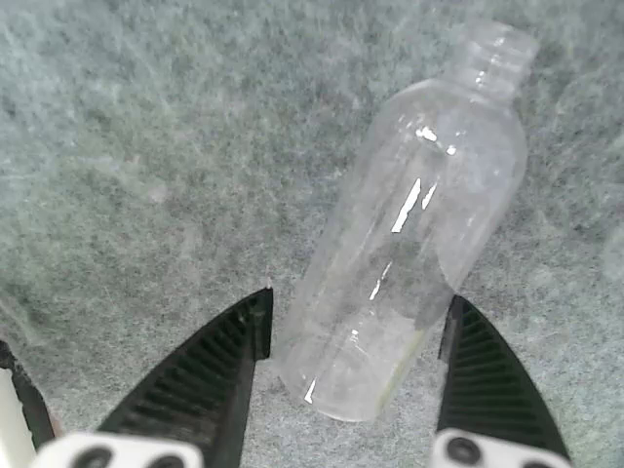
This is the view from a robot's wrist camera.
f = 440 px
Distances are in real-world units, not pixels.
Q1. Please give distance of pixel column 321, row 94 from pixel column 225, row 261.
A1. 65 millimeters

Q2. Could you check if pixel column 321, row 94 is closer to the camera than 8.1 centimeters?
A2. no

